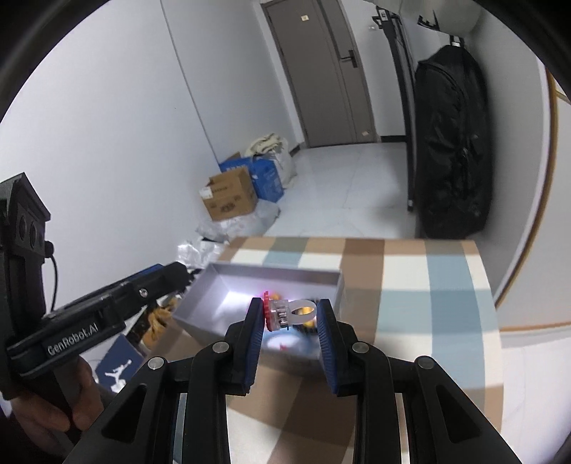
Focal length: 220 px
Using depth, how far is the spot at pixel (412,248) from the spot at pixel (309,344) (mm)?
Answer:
200 mm
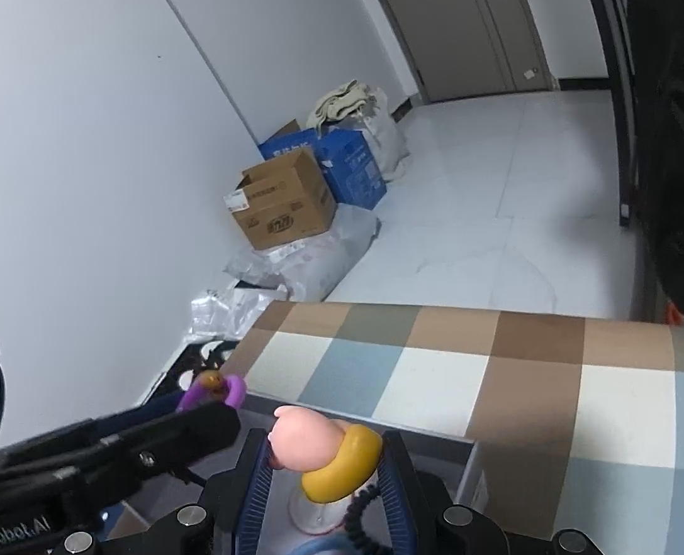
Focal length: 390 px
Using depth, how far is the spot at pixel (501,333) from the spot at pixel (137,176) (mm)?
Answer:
1024 mm
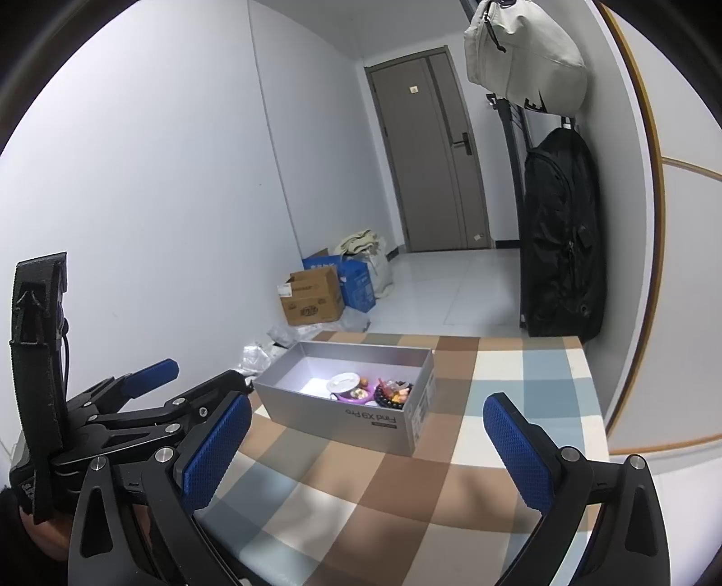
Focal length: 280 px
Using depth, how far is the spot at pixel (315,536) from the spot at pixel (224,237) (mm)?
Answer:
1169 mm
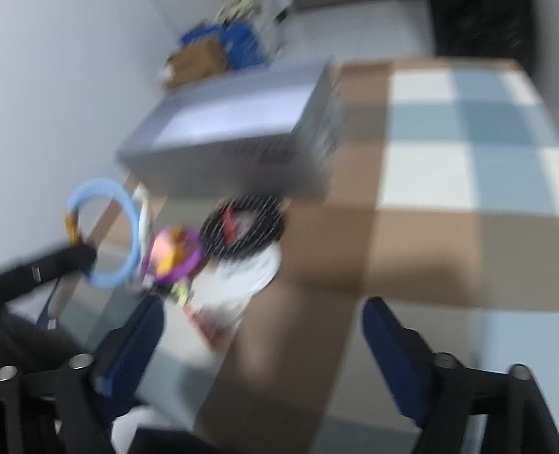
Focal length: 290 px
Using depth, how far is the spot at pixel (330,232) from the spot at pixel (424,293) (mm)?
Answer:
69 mm
